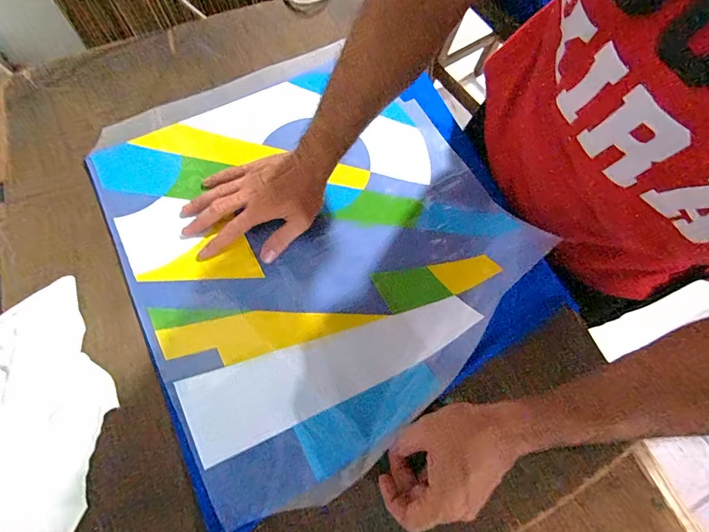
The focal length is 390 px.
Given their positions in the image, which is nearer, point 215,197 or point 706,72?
point 706,72

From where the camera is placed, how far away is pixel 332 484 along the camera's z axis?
386 mm

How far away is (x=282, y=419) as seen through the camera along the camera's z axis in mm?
410

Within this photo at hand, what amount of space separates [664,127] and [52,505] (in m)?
0.57

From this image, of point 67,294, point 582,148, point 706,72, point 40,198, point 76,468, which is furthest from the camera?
point 40,198

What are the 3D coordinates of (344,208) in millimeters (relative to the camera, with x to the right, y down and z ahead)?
(-13, -75, 502)

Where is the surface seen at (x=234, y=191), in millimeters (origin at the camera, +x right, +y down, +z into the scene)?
(-147, -92, 474)

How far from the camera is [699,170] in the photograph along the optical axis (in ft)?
0.75

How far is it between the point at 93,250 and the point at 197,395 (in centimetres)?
23.2

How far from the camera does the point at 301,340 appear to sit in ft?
1.45

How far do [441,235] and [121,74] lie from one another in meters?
0.53

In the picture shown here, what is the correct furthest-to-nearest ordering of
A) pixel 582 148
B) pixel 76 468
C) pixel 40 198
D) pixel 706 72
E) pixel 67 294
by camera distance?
pixel 40 198, pixel 67 294, pixel 76 468, pixel 582 148, pixel 706 72

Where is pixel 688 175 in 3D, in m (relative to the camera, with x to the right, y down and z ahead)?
(0.208, -0.057, 0.236)

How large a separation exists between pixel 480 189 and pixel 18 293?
1.869ft

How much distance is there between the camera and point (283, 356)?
0.43 metres

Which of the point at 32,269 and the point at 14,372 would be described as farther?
the point at 32,269

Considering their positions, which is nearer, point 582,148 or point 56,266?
point 582,148

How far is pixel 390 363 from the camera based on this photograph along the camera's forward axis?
42.5cm

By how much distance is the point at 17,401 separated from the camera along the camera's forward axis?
404 mm

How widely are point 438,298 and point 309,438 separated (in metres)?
0.20

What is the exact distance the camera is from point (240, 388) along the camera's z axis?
424 millimetres

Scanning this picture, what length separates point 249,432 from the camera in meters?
0.41

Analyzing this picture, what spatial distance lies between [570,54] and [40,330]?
22.35 inches
